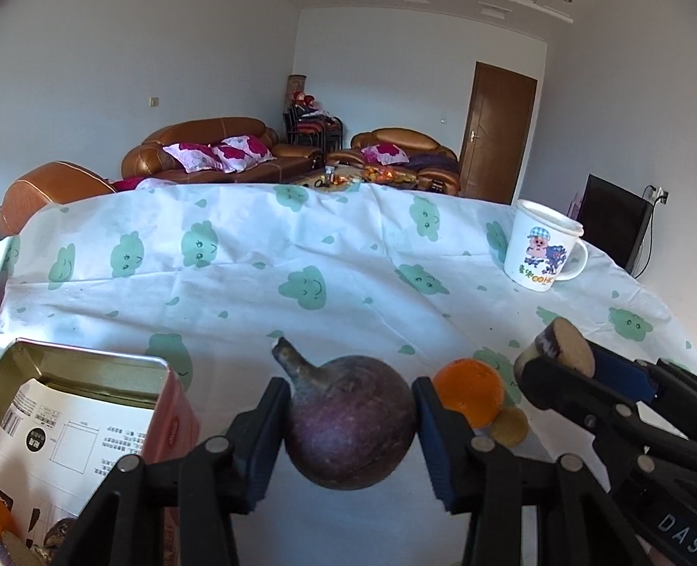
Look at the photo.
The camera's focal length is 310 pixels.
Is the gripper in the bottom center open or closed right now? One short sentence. It's partly open, with its jaws closed around a round object.
Taking 8.2 cm as the threshold, is the small tan fruit at pixel column 509, row 426 beyond it from the camera? Yes
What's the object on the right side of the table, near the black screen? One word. Mug
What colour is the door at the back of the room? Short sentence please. The door is brown.
